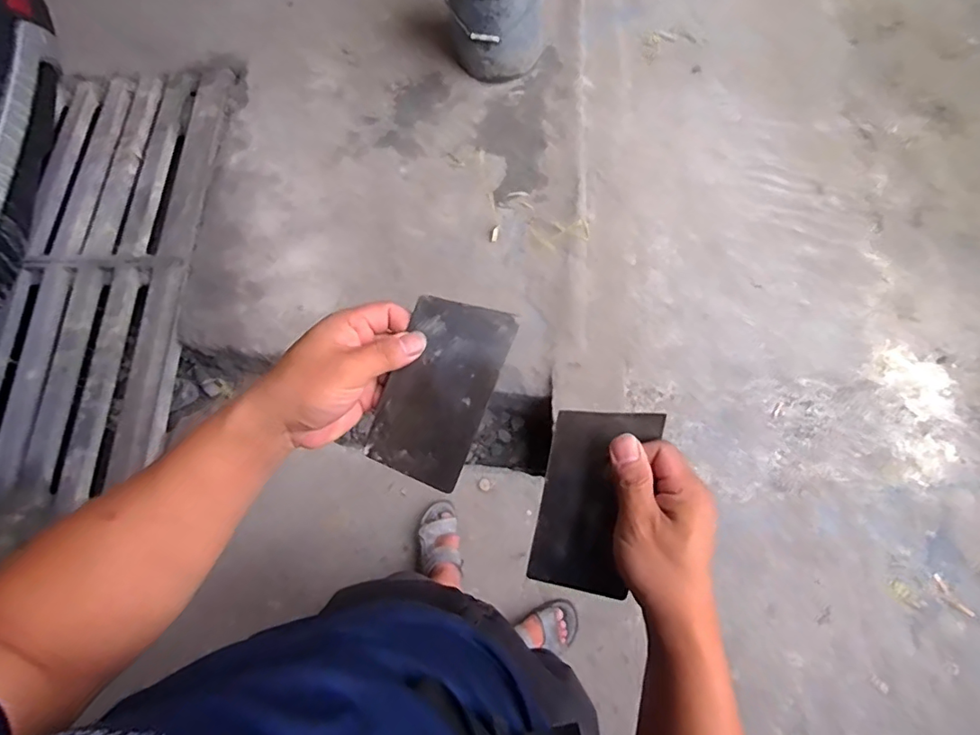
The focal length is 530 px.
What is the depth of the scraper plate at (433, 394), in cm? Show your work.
Edges: (471, 305), (404, 475)
True span ≈ 13.1 cm
Span in pixels = √((471 - 404)² + (475 - 305)²) = 183 px
Distance from the camera = focal length × true span / span in pixels = 530 × 13.1 / 183 = 37.9 cm
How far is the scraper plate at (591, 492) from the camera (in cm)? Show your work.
Edges: (613, 412), (574, 589)
True span ≈ 13.1 cm
Span in pixels = √((613 - 574)² + (589 - 412)²) = 181 px
Distance from the camera = focal length × true span / span in pixels = 530 × 13.1 / 181 = 38.4 cm
